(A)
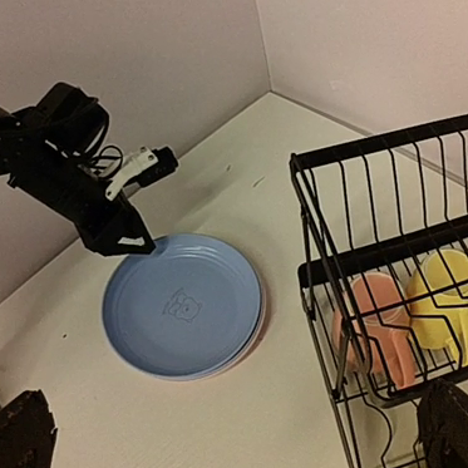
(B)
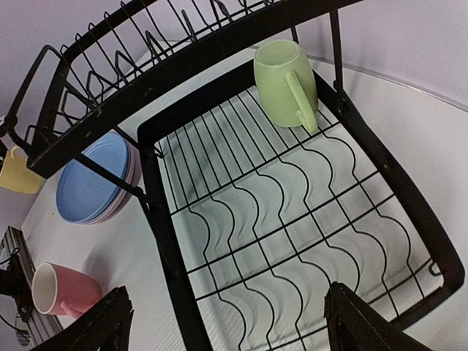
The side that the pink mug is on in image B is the left.
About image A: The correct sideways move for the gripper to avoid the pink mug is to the left.
